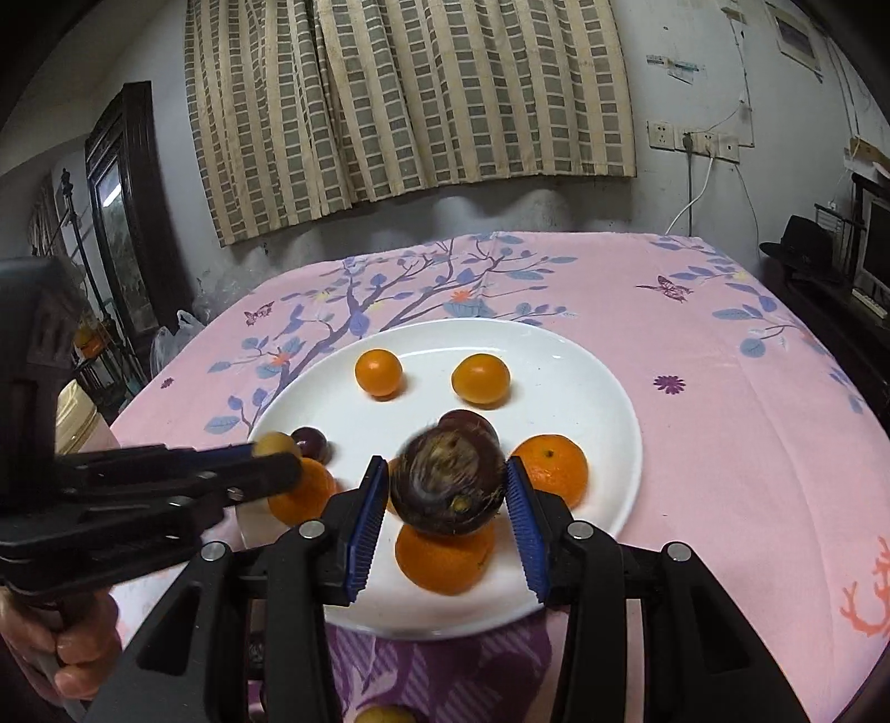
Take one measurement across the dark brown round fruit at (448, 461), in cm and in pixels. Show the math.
Physical span ≈ 4.6 cm
Opposite edges: (445, 537), (450, 418)
Span in the image = √((450 - 445)² + (537 - 418)²) = 119 px
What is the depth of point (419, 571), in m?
0.128
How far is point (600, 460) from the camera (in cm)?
17.9
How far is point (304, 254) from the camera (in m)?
1.102
